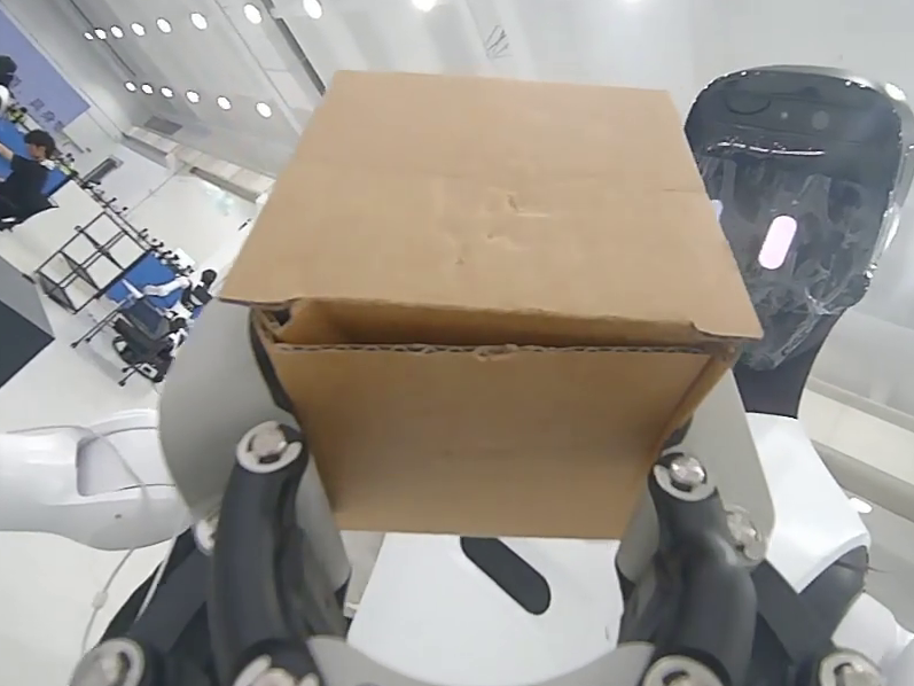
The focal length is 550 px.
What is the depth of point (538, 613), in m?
0.292
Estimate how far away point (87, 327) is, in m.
5.723
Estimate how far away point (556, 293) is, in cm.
8.9
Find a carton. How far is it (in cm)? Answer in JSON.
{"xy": [485, 295], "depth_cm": 8.8}
